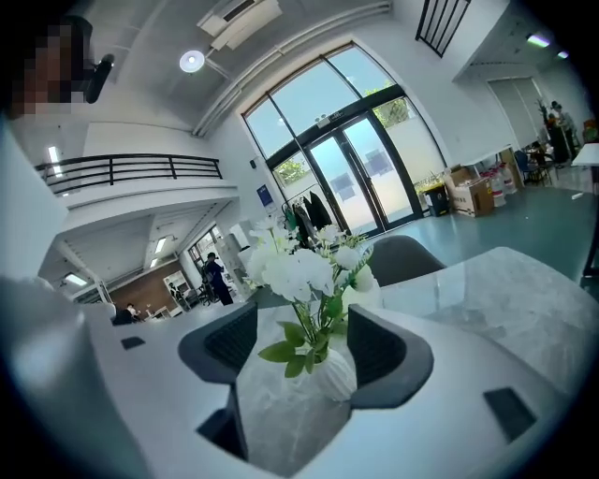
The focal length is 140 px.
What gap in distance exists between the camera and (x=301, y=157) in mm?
3039

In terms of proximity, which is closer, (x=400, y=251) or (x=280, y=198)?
(x=400, y=251)

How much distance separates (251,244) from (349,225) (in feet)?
8.082

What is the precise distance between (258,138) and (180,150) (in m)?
2.136

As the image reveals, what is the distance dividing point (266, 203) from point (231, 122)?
2.617 metres

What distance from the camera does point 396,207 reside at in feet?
8.503

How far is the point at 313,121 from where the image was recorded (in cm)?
269.8

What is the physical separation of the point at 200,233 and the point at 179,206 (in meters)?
2.904

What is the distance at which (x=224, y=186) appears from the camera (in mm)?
3181

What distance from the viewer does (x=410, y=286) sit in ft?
1.149

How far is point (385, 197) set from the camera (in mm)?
2635

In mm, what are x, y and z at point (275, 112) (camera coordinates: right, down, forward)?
(-606, -3160, 2917)

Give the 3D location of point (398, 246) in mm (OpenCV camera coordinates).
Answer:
(443, 48, 557)

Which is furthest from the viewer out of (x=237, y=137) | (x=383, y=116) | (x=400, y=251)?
(x=237, y=137)

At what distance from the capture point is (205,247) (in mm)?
5106

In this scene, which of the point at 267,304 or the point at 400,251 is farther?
the point at 267,304

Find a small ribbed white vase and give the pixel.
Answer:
[329,372]

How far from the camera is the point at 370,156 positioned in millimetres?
2518
